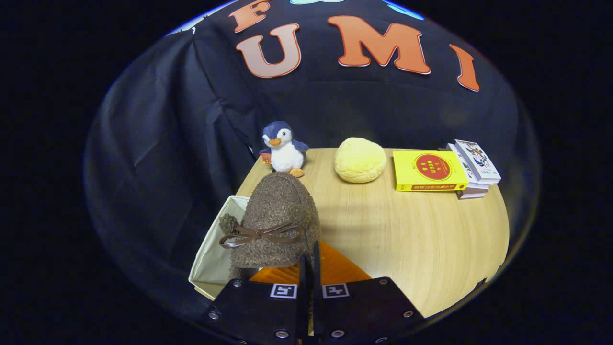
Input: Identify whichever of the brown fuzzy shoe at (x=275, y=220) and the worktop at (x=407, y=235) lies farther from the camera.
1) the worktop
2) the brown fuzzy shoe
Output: 1)
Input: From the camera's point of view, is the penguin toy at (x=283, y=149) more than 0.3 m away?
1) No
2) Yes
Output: 2)
